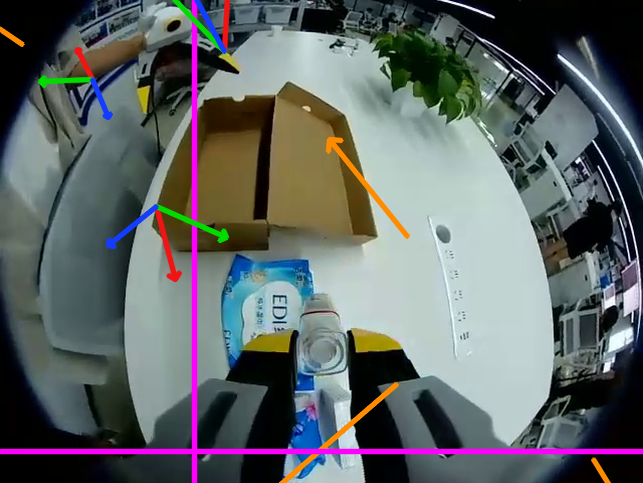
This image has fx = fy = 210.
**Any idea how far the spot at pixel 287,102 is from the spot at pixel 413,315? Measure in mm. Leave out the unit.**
458

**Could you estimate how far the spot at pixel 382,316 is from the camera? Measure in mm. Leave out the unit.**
299

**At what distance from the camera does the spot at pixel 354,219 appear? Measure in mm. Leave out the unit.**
341

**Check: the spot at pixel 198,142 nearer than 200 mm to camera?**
No.

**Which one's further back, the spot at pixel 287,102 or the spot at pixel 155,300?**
spot at pixel 287,102

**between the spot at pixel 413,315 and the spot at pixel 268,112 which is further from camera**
spot at pixel 268,112

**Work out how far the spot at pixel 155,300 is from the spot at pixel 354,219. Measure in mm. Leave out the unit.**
348

